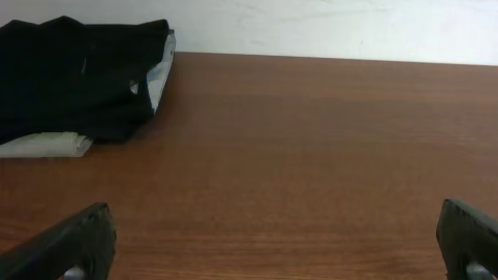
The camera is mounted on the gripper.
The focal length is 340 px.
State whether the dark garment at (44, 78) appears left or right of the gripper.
Left
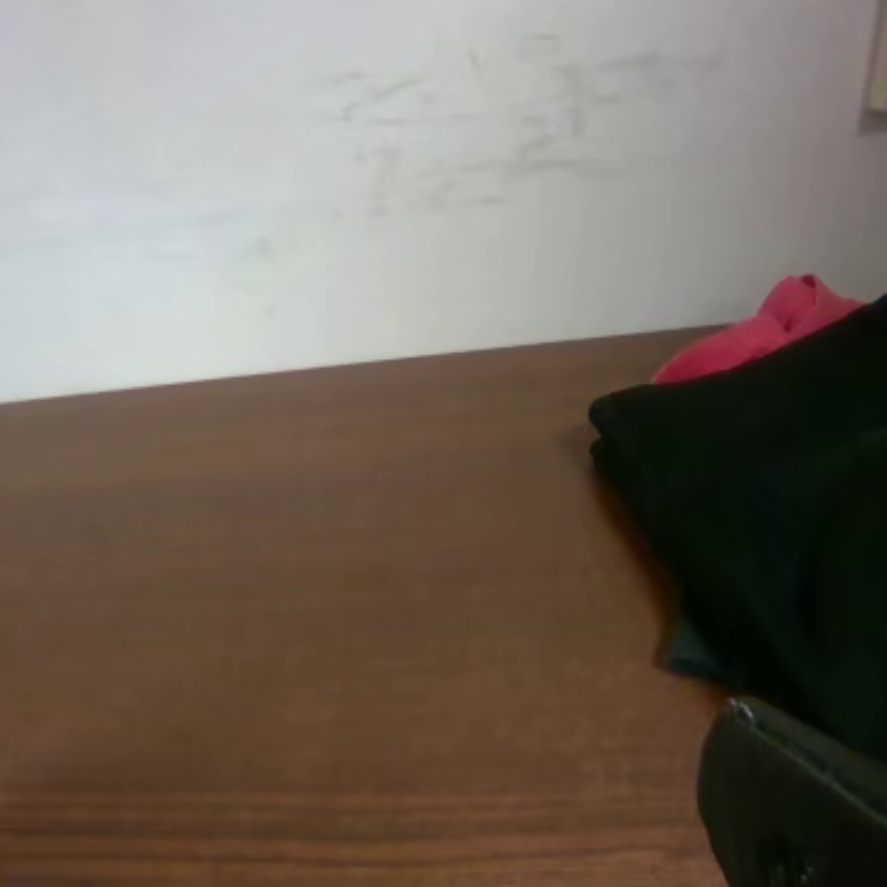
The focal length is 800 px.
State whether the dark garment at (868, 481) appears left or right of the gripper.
Right
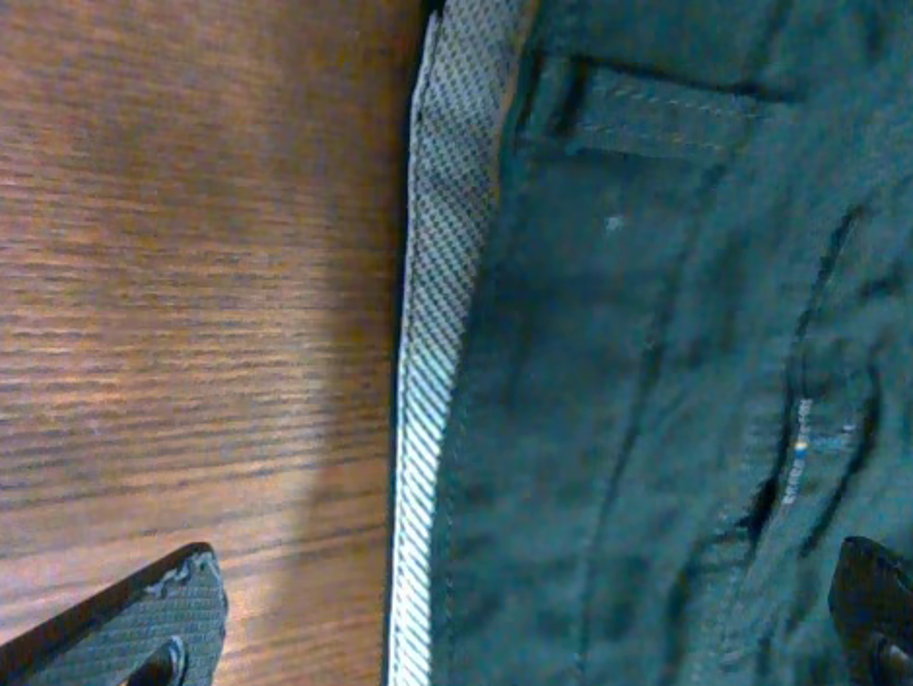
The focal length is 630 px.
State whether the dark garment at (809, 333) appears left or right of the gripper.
Right
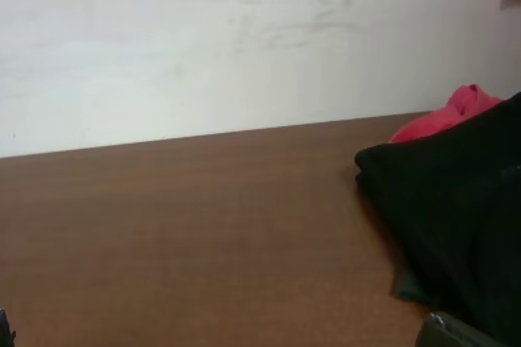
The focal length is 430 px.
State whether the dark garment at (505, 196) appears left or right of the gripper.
Right
